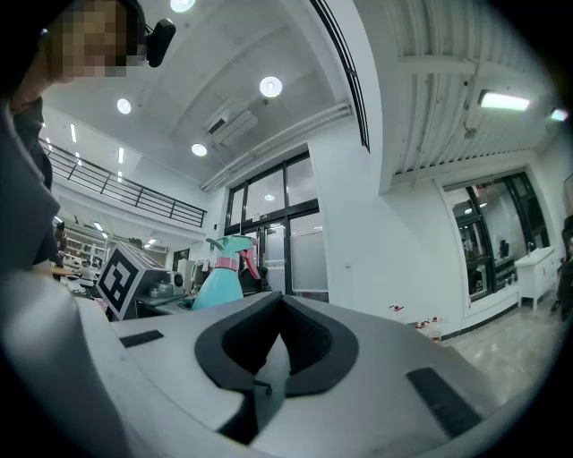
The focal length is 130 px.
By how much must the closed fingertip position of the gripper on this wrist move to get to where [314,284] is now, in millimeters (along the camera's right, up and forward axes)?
(629, -1094, 2430)

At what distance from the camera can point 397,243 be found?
5.573 ft

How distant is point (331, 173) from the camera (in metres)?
2.524

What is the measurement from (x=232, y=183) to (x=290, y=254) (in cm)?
303.6

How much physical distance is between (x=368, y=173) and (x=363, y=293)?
2.097m

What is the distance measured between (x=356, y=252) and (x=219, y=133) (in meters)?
4.150

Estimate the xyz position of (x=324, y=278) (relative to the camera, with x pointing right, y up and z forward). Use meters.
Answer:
(0.798, -0.996, 2.473)

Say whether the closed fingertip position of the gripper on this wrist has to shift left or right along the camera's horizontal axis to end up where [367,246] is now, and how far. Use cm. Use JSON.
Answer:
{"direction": "right", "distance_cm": 133.9}

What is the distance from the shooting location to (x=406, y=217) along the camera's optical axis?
169.2cm

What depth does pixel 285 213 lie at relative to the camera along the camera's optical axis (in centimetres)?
319.3

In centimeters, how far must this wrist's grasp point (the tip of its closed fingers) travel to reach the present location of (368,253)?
227.0

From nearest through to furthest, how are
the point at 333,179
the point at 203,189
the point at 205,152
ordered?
the point at 333,179 < the point at 205,152 < the point at 203,189

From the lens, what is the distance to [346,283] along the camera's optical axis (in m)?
1.966

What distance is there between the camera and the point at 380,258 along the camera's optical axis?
5.864 ft

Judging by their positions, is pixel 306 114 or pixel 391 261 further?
pixel 306 114

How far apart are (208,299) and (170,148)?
16.138 ft

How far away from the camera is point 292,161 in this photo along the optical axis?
350.4cm

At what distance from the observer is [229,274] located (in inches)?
6.41

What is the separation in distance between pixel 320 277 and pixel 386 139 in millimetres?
2441

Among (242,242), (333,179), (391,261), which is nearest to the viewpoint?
(242,242)

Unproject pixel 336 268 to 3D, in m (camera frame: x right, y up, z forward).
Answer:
(0.872, -0.685, 2.100)

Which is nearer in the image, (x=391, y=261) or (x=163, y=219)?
(x=391, y=261)

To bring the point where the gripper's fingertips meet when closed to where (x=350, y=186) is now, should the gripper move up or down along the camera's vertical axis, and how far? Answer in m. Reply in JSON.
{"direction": "up", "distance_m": 0.811}

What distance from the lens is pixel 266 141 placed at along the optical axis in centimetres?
318.4

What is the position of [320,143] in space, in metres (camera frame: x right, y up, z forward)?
(0.883, 1.984, 2.827)

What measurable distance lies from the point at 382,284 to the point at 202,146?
512.9 centimetres
